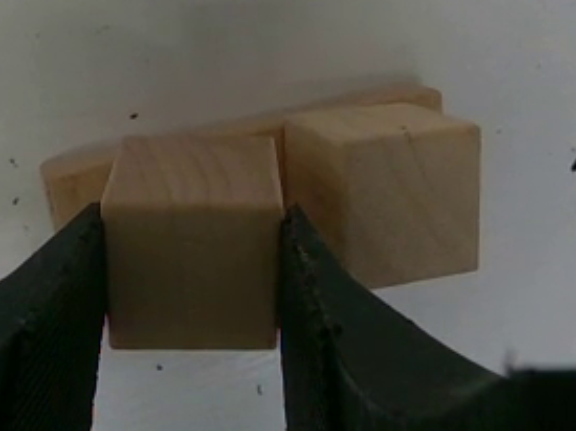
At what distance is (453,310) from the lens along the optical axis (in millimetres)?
221

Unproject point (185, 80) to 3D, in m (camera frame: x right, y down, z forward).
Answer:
(-0.023, -0.030, 0.179)

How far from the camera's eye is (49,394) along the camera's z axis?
0.10 metres

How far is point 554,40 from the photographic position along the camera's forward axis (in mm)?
211

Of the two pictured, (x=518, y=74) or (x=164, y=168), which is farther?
(x=518, y=74)

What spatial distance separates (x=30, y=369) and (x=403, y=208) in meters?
0.08

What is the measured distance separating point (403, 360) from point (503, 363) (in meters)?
0.16

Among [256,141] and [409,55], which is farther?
[409,55]

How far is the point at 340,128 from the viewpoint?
0.16m

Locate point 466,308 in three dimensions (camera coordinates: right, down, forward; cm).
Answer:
(4.6, 2.4, 22.3)

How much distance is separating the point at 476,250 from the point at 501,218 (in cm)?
6.1

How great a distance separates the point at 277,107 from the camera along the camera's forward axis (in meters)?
0.19

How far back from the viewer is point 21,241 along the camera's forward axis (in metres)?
0.17

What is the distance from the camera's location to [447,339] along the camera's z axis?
0.733 feet

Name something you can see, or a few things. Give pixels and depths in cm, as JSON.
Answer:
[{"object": "light tan wood cube", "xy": [193, 237], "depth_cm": 13.4}, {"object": "flat tan plank", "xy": [80, 178], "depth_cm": 16.4}]

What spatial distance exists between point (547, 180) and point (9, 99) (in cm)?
13.8

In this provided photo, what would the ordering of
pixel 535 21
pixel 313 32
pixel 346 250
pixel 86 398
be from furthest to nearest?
pixel 535 21
pixel 313 32
pixel 346 250
pixel 86 398

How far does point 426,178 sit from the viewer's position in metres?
0.15
